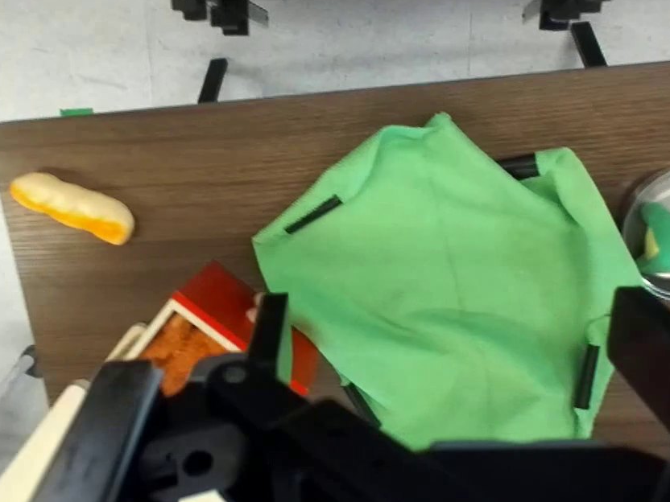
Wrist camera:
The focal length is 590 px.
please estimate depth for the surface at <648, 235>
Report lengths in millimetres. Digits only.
425
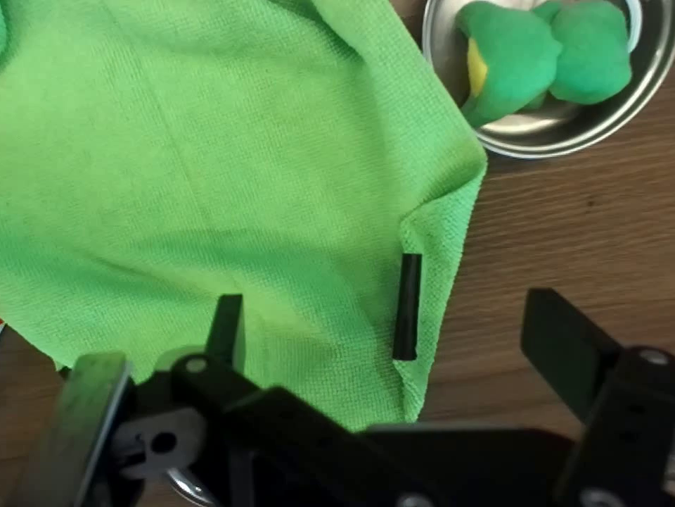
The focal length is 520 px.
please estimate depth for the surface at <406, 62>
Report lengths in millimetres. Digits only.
221
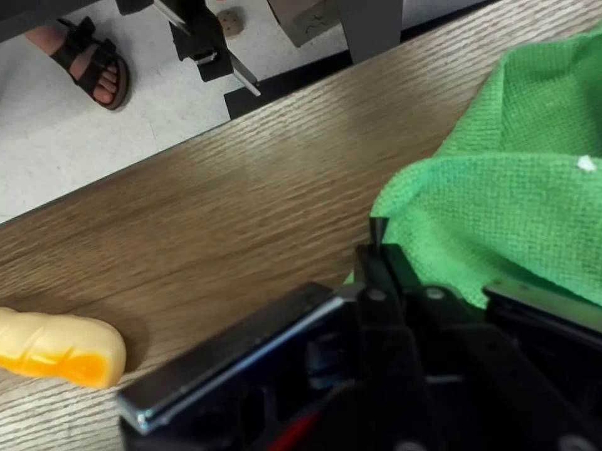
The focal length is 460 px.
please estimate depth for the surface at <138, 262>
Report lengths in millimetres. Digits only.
261
